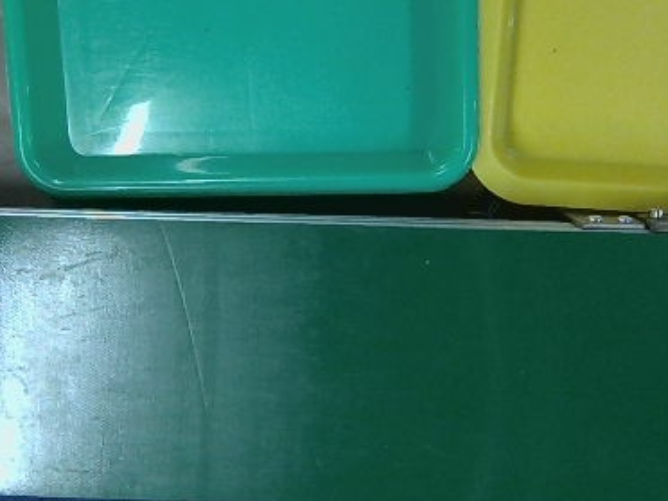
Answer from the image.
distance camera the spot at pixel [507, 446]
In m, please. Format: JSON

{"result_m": 0.434}

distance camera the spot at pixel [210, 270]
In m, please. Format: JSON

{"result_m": 0.425}

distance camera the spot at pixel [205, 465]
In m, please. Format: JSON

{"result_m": 0.446}

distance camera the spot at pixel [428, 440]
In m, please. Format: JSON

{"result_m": 0.436}

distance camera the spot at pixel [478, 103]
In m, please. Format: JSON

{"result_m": 0.439}

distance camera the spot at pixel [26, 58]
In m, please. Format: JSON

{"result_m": 0.460}

